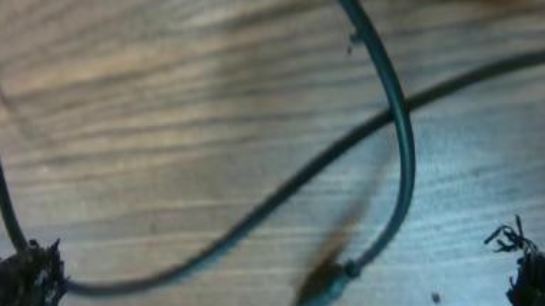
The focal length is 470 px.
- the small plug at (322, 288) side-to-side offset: 0.5 inches to the right
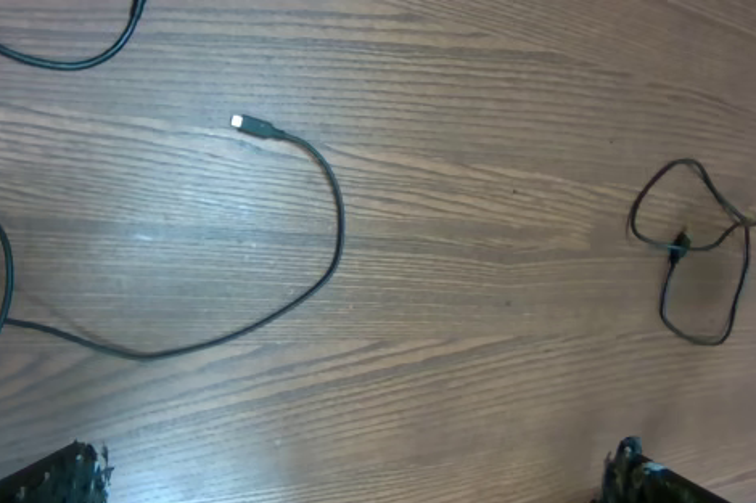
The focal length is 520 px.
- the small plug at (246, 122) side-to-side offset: 3.4 inches to the left
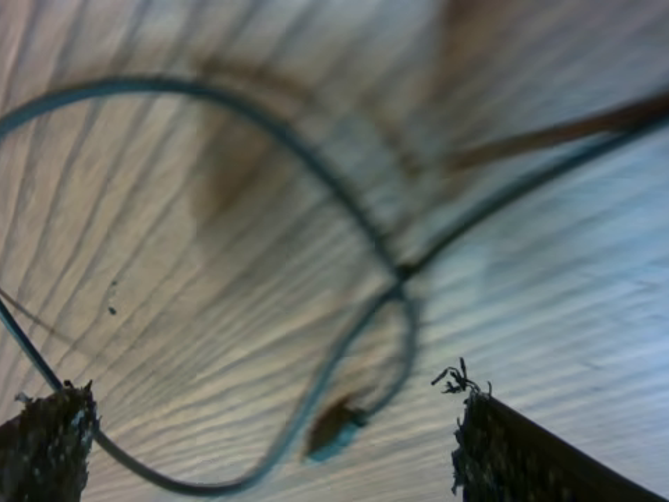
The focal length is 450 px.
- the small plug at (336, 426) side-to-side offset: 0.9 inches to the right
